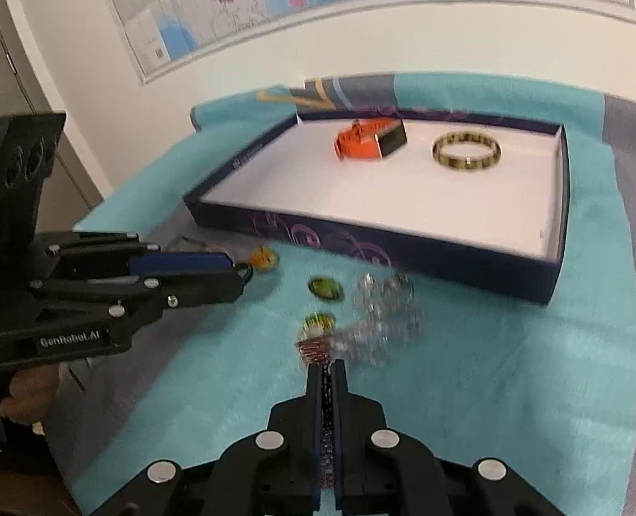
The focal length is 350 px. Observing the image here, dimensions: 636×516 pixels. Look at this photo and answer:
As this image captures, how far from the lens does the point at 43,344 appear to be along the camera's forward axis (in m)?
0.100

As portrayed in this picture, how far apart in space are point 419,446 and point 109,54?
3.357ft

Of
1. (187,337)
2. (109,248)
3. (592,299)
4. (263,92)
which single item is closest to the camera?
(592,299)

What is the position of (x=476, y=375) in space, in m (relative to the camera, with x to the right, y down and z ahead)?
(0.072, 0.052, 0.137)

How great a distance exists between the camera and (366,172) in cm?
29.2

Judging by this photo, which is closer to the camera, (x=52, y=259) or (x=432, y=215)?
(x=52, y=259)

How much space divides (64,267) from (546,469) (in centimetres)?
25.9

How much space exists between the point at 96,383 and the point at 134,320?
123mm

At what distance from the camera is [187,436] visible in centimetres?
15.4

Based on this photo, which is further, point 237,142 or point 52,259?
point 237,142

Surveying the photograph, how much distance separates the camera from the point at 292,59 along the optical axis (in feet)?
1.498

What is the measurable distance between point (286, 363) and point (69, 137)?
58.63 inches

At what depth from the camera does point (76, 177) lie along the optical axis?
117.3cm

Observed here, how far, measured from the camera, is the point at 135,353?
0.212m

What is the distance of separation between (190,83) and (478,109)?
0.551 metres

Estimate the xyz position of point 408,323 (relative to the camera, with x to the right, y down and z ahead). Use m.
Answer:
(0.047, 0.033, 0.170)

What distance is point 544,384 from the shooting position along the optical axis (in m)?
0.122

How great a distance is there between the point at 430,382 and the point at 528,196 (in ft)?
0.535

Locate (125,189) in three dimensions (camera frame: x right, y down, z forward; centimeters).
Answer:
(-31.3, -11.8, 49.1)

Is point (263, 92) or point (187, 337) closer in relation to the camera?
point (187, 337)

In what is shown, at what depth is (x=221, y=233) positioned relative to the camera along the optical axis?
0.948 ft

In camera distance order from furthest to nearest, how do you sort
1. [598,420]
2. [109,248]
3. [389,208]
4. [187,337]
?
[389,208]
[187,337]
[109,248]
[598,420]

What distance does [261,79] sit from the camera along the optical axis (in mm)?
515
